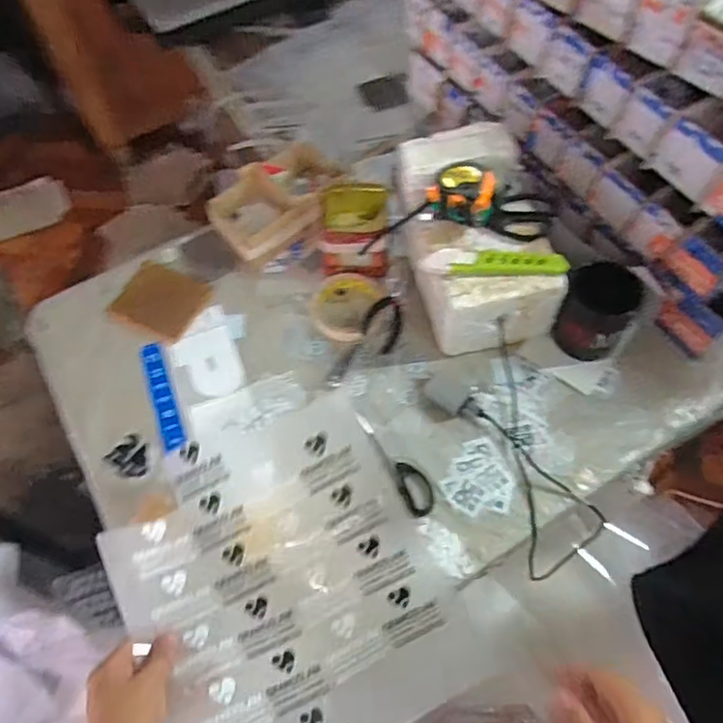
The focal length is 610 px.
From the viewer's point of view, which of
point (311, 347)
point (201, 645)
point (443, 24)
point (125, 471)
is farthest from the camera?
point (443, 24)

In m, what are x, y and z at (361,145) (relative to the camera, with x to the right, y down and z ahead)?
(-0.001, -0.346, 0.980)

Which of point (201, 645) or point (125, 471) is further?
point (125, 471)

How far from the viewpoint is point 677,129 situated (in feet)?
2.133

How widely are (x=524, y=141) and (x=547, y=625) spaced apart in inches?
25.55

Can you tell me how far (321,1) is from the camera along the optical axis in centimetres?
120.6

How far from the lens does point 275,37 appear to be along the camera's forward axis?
120.1 cm

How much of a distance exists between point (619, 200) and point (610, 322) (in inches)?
5.94

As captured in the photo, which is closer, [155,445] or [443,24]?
[155,445]

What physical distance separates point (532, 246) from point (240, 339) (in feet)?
1.254

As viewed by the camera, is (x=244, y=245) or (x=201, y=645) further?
(x=244, y=245)

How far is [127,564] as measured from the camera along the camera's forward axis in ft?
1.935

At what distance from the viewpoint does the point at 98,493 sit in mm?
689

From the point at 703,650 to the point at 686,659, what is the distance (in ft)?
0.051

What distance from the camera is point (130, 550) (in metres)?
0.602

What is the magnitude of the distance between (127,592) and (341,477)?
22.7 centimetres

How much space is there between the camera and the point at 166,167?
1902 mm

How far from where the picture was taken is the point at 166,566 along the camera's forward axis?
60.8cm

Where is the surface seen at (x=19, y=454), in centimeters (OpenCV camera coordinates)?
(-93.1, 25.4, 166.7)

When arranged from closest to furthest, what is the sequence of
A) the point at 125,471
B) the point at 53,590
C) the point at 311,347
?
the point at 125,471
the point at 311,347
the point at 53,590

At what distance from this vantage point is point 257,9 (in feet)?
3.814

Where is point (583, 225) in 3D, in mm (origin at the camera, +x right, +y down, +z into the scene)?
(293, -179, 808)

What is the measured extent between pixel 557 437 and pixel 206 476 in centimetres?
39.6
